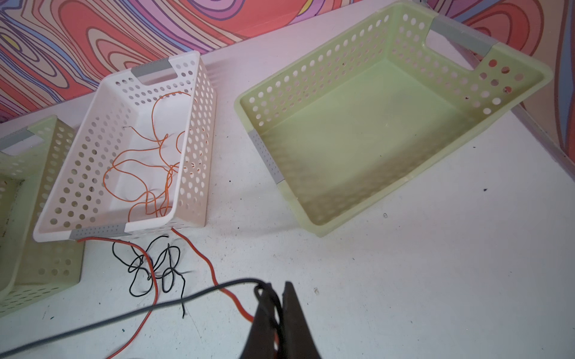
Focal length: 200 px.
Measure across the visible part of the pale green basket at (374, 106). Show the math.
Physical span ≈ 29.6 cm
Edge pixels: (270, 172), (487, 36)
Span in the image = sqrt((487 - 270)^2 + (172 - 36)^2) = 256 px
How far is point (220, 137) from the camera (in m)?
0.37
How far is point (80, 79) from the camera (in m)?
0.55
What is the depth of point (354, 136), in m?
0.31
